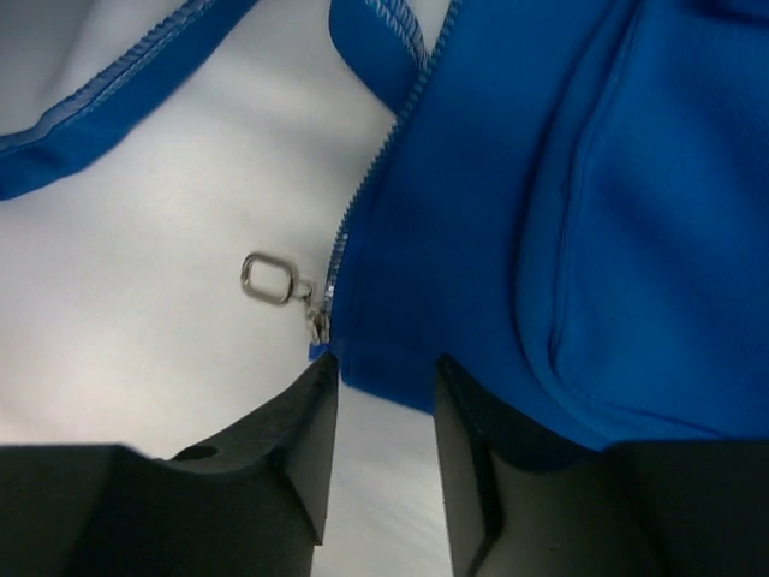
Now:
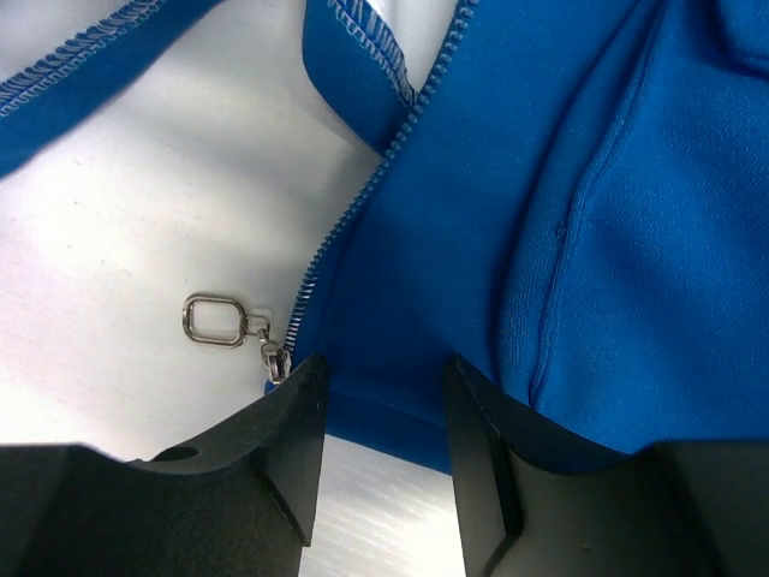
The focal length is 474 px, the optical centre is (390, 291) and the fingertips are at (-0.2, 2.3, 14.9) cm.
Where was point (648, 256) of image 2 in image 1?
[653, 208]
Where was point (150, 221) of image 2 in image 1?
[216, 189]
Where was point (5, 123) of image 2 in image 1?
[104, 106]
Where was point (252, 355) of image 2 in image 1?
[297, 315]
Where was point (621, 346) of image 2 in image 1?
[633, 302]
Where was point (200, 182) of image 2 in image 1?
[255, 151]
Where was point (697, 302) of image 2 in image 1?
[705, 253]
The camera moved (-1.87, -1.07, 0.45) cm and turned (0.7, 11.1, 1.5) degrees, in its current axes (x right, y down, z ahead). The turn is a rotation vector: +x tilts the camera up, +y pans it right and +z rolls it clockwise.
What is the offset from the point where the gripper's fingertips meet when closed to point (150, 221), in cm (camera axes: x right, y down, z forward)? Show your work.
Match in image 1: (216, 189)
Lens distortion: small
Corrected for the turn = (216, 189) rotated by (-0.7, -11.1, -1.5) degrees = (100, 192)
Shift in x = 100 - 150 = -50 px
Pixels from centre = 100 - 390 = -290 px
Depth = (focal length × move right - pixels from centre × move ahead) / shift = (474 × (-1.87) - (-290) × 0.45) / (-50) = (-886.38 - (-130.5)) / (-50) = -755.88 / (-50) = 15.1 cm
Right of the camera = (x - centre x) × depth / focal length = (150 - 390) × 15.1 / 474 = -7.6 cm
Down from the camera = (y - centre y) × depth / focal length = (221 - 291) × 15.1 / 474 = -2.2 cm
From the fingertips = (right, down, depth) - fingertips = (-7.6, -2.2, 15.1) - (-0.2, 2.3, 14.9) = (-7.4, -4.5, 0.2) cm
Between the fingers? no
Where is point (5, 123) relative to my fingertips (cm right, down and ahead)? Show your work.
Match in image 1: (104, 106)
Lens distortion: small
Corrected for the turn = (104, 106) rotated by (-0.7, -11.1, -1.5) degrees = (-44, 94)
Shift in x = -44 - 5 = -49 px
Pixels from centre = -44 - 390 = -434 px
Depth = (focal length × move right - pixels from centre × move ahead) / shift = (474 × (-1.87) - (-434) × 0.45) / (-49) = (-886.38 - (-195.3)) / (-49) = -691.08 / (-49) = 14.1 cm
Right of the camera ≈ -11.6 cm
Down from the camera ≈ -5.1 cm
From the fingertips = (right, down, depth) - fingertips = (-11.6, -5.1, 14.1) - (-0.2, 2.3, 14.9) = (-11.4, -7.4, -0.8) cm
Between the fingers? no
